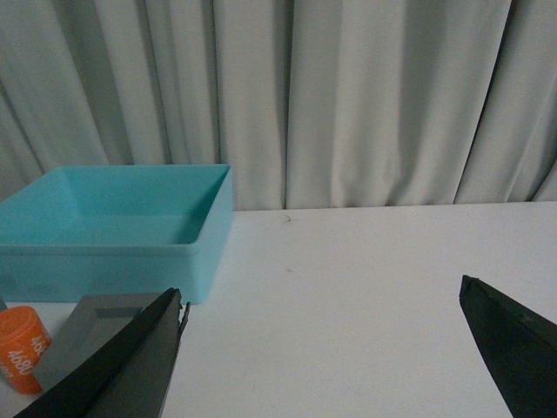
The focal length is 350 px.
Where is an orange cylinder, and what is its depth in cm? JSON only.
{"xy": [22, 349], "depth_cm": 32.5}
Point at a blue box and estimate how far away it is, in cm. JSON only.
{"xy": [114, 236], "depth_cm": 59.4}
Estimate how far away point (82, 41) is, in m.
0.515
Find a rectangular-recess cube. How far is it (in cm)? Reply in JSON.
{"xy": [97, 326], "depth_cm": 34.2}
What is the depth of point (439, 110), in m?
0.548
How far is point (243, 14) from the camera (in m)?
0.472
